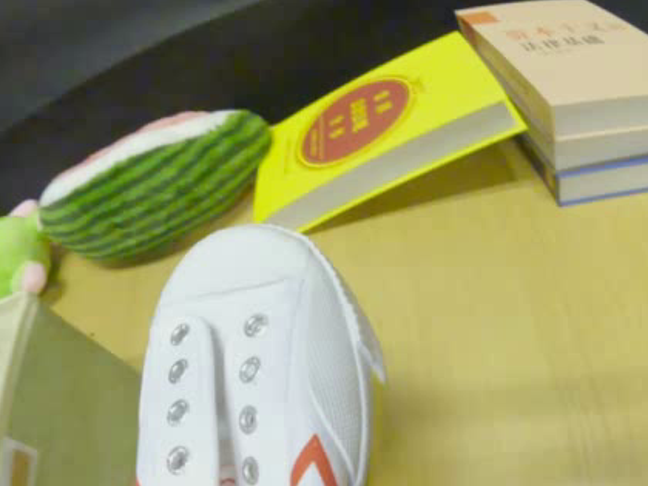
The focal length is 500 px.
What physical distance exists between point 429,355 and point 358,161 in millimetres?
205

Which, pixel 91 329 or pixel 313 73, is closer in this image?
pixel 91 329

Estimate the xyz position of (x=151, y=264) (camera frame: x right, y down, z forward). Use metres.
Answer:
(-0.200, 0.022, 0.560)

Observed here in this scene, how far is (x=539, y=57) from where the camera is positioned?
0.385 m

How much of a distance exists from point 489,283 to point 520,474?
183 mm

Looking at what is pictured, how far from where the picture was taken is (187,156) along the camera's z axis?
49.8cm

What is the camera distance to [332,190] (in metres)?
0.463

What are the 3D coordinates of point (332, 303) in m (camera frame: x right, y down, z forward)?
(0.003, 0.022, 0.160)

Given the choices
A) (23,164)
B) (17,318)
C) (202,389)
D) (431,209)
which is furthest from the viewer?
(23,164)

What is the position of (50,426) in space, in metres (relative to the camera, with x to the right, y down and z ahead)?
(-0.185, 0.129, 0.273)

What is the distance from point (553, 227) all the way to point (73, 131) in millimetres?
690

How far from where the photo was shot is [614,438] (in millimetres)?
267

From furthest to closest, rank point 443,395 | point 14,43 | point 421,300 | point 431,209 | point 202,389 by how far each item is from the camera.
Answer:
point 14,43, point 431,209, point 421,300, point 443,395, point 202,389

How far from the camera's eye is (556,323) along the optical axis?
13.72 inches

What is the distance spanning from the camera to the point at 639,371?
29.5 cm

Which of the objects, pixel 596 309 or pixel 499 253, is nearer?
pixel 596 309

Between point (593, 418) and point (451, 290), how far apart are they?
0.552 feet

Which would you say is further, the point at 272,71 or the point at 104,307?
the point at 272,71

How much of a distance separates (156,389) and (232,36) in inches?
24.87

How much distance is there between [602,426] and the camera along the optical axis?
0.277 metres

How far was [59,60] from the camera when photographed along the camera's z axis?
61.5 cm

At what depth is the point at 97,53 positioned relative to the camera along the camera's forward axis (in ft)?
2.038

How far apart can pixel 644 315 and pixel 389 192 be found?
0.290 meters
